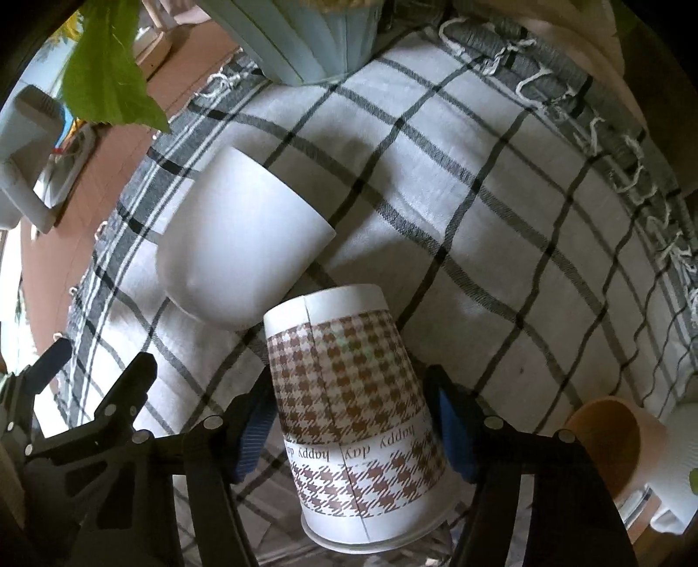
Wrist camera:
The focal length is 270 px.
(1) Give the pixel coordinates of a checked woven cloth. Don't guess: give absent if it isn't shown.
Solution: <458, 183>
(2) Of the smooth matte white cup and point <527, 232>, which has the smaller depth? Don't guess: give absent if it isn't shown.
Solution: smooth matte white cup
(3) Please tell me the depth of the paper cup as seen from the camera. Use m. Just the number. Don't guess: give absent if it isn't shown.
Solution: 0.081
